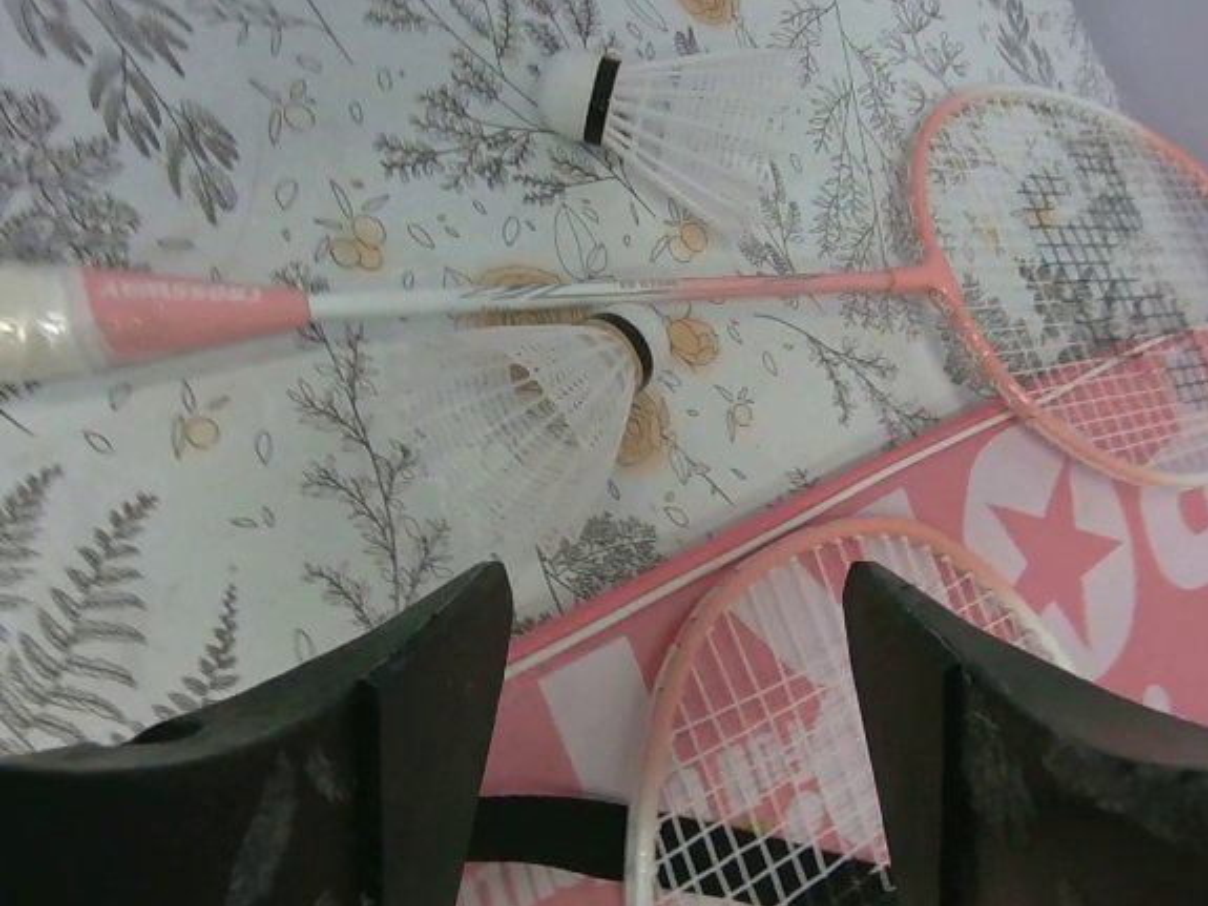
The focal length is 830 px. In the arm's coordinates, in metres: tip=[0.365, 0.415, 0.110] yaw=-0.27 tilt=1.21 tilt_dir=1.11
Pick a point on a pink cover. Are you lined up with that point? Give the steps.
Pink cover: pixel (1192, 600)
Going straight down, the gripper lands at: (536, 631)
Error right in the image ≈ 0.289 m
Error up in the image ≈ 0.025 m
Image right, in the arm's axes = (cos(yaw), sin(yaw)) = (cos(-0.27), sin(-0.27)) = (0.964, -0.267)
Image up, in the arm's axes = (-sin(yaw), cos(yaw)) = (0.267, 0.964)
Move = error right × image right + error up × image up = 0.289 × (0.964, -0.267) + 0.025 × (0.267, 0.964) = (0.285, -0.053) m
Goal = tip + move = (0.365, 0.415) + (0.285, -0.053) = (0.650, 0.362) m
Distance to move = √(0.285² + (-0.053)²) = 0.290 m
Lined up (within 0.02 m)? 0.290 ≥ 0.02, so no
